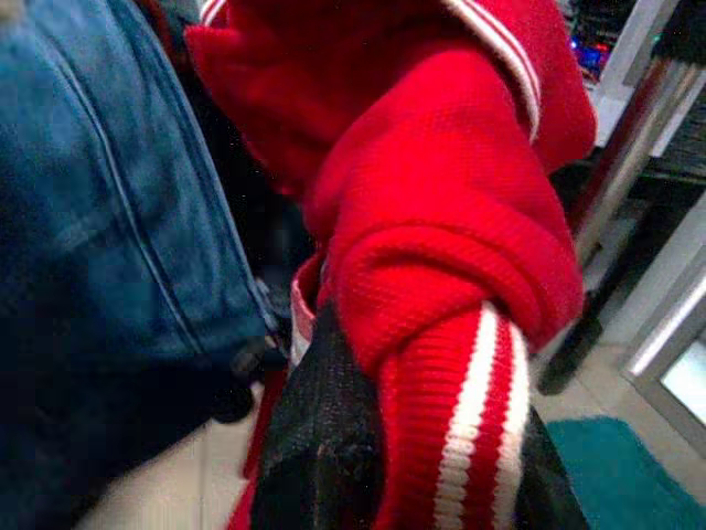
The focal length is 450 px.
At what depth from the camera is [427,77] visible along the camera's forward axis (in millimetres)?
83

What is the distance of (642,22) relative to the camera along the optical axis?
70.6 centimetres

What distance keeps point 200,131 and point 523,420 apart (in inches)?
5.24

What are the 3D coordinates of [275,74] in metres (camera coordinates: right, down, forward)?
(-0.021, -0.052, 0.126)

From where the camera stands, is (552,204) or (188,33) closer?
(552,204)

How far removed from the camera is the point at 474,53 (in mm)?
86

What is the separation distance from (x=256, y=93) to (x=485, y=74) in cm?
7.3

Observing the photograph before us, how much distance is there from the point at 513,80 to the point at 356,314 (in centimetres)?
6.2

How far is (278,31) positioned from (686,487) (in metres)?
1.35

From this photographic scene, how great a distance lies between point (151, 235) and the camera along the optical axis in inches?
6.19

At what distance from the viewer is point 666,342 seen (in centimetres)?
124.1

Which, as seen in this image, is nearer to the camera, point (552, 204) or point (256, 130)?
point (552, 204)

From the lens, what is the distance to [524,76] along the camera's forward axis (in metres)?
0.09

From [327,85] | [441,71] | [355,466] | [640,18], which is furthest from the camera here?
[640,18]

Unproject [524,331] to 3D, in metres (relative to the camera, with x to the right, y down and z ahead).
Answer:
(0.024, 0.010, 0.061)

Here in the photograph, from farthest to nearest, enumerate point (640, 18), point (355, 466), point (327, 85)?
point (640, 18), point (327, 85), point (355, 466)

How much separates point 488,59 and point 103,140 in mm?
116

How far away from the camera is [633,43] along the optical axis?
28.31 inches

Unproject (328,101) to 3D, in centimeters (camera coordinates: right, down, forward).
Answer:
(-0.6, -4.4, 12.4)

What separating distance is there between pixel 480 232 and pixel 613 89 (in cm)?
85.9

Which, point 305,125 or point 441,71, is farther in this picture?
point 305,125

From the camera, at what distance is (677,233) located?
114.6 centimetres

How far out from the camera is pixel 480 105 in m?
0.07
